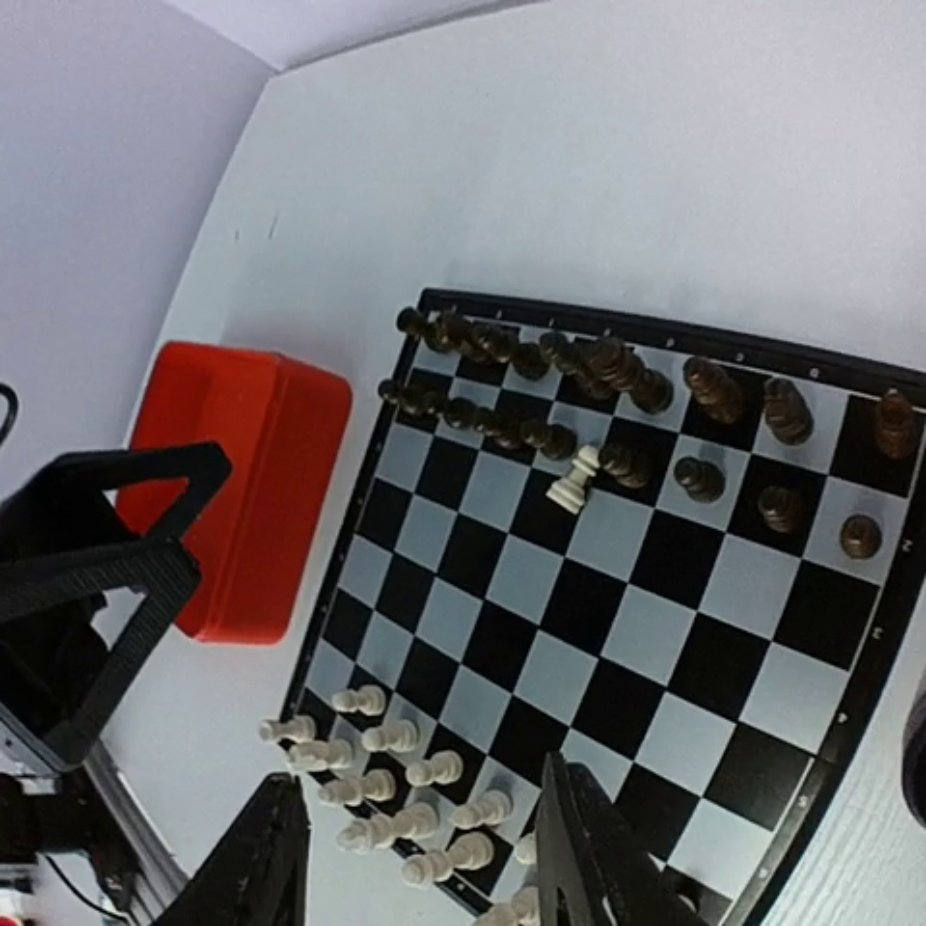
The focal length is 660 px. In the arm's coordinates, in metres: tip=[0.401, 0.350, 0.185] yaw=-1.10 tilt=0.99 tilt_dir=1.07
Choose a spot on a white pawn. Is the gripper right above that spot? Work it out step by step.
White pawn: pixel (492, 809)
Spot straight below the gripper: (725, 705)
Error right in the image ≈ -0.100 m
Error up in the image ≈ -0.042 m
Image right, in the arm's axes = (cos(yaw), sin(yaw)) = (cos(-1.10), sin(-1.10)) = (0.454, -0.891)
Image up, in the arm's axes = (-sin(yaw), cos(yaw)) = (0.891, 0.454)
Move = error right · image right + error up · image up = -0.100 · (0.454, -0.891) + (-0.042) · (0.891, 0.454) = (-0.083, 0.070) m
New position = tip + move = (0.401, 0.350) + (-0.083, 0.070) = (0.318, 0.420) m
Distance to move = √((-0.083)² + 0.070²) = 0.109 m
Lined up (within 0.02 m)? 0.109 ≥ 0.02, so no
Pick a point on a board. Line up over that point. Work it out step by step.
Board: pixel (699, 654)
Spot straight below the gripper: (725, 705)
Error right in the image ≈ -0.009 m
Error up in the image ≈ 0.020 m
Image right, in the arm's axes = (cos(yaw), sin(yaw)) = (cos(-1.10), sin(-1.10)) = (0.454, -0.891)
Image up, in the arm's axes = (-sin(yaw), cos(yaw)) = (0.891, 0.454)
Move = error right · image right + error up · image up = -0.009 · (0.454, -0.891) + 0.020 · (0.891, 0.454) = (0.014, 0.017) m
New position = tip + move = (0.401, 0.350) + (0.014, 0.017) = (0.415, 0.367) m
Distance to move = √(0.014² + 0.017²) = 0.022 m
Already lined up (within 0.02 m)? 0.022 ≥ 0.02, so no
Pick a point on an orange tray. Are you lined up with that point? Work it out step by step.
Orange tray: pixel (274, 409)
Spot straight below the gripper: (725, 705)
Error right in the image ≈ -0.221 m
Error up in the image ≈ 0.165 m
Image right, in the arm's axes = (cos(yaw), sin(yaw)) = (cos(-1.10), sin(-1.10)) = (0.454, -0.891)
Image up, in the arm's axes = (-sin(yaw), cos(yaw)) = (0.891, 0.454)
Move = error right · image right + error up · image up = -0.221 · (0.454, -0.891) + 0.165 · (0.891, 0.454) = (0.047, 0.272) m
New position = tip + move = (0.401, 0.350) + (0.047, 0.272) = (0.448, 0.622) m
Distance to move = √(0.047² + 0.272²) = 0.276 m
Lined up (within 0.02 m)? 0.276 ≥ 0.02, so no
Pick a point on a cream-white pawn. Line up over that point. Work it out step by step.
Cream-white pawn: pixel (394, 734)
Spot straight below the gripper: (725, 705)
Error right in the image ≈ -0.153 m
Error up in the image ≈ -0.011 m
Image right, in the arm's axes = (cos(yaw), sin(yaw)) = (cos(-1.10), sin(-1.10)) = (0.454, -0.891)
Image up, in the arm's axes = (-sin(yaw), cos(yaw)) = (0.891, 0.454)
Move = error right · image right + error up · image up = -0.153 · (0.454, -0.891) + (-0.011) · (0.891, 0.454) = (-0.079, 0.131) m
New position = tip + move = (0.401, 0.350) + (-0.079, 0.131) = (0.322, 0.481) m
Distance to move = √((-0.079)² + 0.131²) = 0.153 m
Already lined up (within 0.02 m)? 0.153 ≥ 0.02, so no
